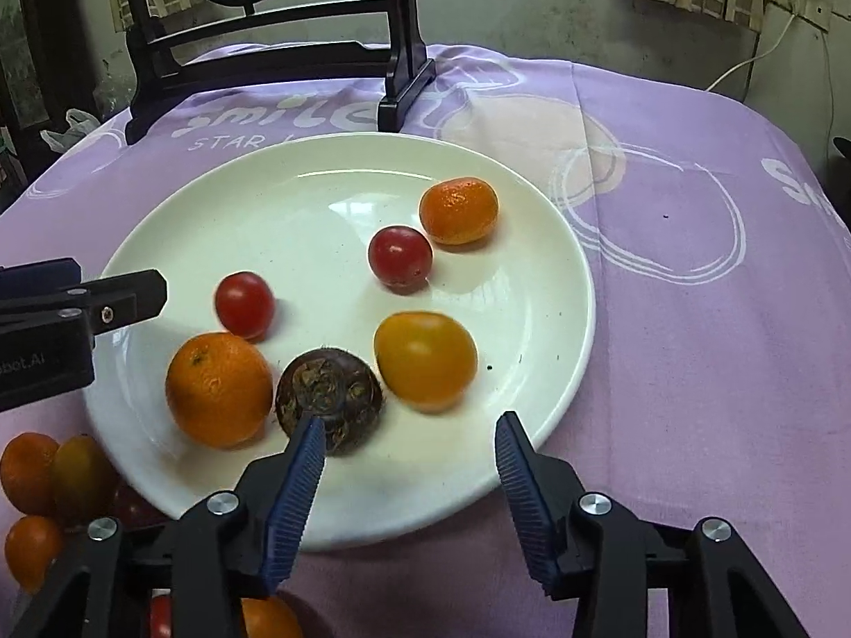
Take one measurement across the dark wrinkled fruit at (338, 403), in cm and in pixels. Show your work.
Real span ≈ 4.1 cm
Opposite edges: (281, 376), (377, 421)
Span in pixels = sqrt((377 - 281)^2 + (421 - 376)^2) = 106 px
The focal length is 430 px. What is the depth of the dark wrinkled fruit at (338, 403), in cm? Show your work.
Distance from the camera = focal length * real span / span in pixels = 430 * 4.1 / 106 = 16.6 cm
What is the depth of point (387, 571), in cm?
13.4
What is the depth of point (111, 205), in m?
0.305
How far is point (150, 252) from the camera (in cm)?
22.0
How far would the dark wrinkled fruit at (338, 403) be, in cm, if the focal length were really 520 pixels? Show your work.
Distance from the camera = focal length * real span / span in pixels = 520 * 4.1 / 106 = 20.1 cm
